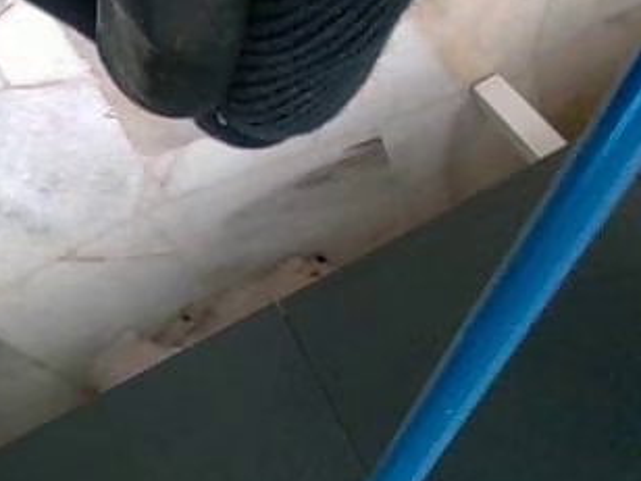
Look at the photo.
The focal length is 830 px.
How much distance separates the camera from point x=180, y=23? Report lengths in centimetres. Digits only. 6.7
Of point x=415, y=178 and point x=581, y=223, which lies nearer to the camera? point x=581, y=223
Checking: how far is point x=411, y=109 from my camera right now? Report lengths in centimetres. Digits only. 110.0
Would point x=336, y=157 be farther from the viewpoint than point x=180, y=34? Yes
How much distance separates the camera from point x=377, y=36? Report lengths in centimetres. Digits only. 7.1
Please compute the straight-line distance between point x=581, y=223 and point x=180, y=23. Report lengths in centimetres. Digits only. 6.1
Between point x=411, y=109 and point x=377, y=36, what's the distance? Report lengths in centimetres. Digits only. 104.6
